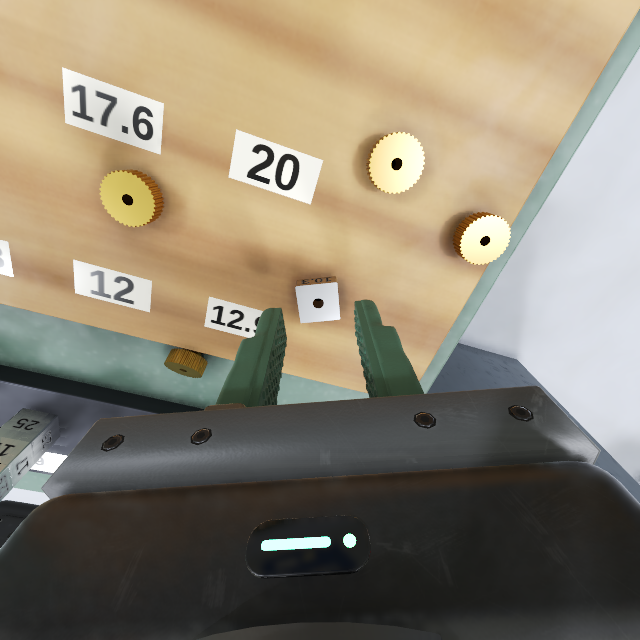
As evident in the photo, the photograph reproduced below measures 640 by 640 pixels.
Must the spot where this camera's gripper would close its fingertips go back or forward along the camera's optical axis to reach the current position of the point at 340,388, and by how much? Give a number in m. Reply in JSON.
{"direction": "forward", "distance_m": 0.078}

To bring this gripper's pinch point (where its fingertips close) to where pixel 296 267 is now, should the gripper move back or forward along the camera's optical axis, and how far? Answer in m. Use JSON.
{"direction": "forward", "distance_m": 0.019}

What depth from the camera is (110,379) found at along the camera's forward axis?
0.236 meters

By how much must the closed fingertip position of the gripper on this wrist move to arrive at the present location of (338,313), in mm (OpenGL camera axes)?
(11, 4, -22)

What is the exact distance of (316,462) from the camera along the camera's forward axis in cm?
6.2

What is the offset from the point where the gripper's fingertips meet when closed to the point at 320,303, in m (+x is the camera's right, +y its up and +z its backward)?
(0.001, 0.010, -0.026)

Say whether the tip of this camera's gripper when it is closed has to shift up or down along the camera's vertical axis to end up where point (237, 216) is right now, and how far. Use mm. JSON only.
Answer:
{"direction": "up", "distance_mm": 57}

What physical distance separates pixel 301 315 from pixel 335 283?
1.12 inches

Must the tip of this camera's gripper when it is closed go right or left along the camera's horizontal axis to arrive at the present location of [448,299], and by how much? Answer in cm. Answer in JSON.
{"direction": "right", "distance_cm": 8.0}

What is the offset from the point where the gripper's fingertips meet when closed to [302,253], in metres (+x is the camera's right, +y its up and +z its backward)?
(-0.010, 0.039, -0.015)

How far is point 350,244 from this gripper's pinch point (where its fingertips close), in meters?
0.048

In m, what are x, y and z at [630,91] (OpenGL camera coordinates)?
(0.777, 0.572, -0.777)

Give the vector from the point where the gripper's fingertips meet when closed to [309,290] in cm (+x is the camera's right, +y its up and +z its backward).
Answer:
(-0.6, 1.7, -1.5)

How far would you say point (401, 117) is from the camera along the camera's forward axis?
0.486 feet

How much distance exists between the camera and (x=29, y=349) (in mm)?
222

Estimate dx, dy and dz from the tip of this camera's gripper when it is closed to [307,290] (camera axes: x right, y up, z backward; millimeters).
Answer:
(-7, 17, -15)

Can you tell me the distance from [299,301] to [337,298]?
0.073 feet

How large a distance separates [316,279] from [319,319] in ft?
0.079

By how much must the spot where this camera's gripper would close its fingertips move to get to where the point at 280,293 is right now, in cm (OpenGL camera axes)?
(-2.4, 1.7, -2.7)

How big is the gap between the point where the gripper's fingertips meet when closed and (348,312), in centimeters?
3.8
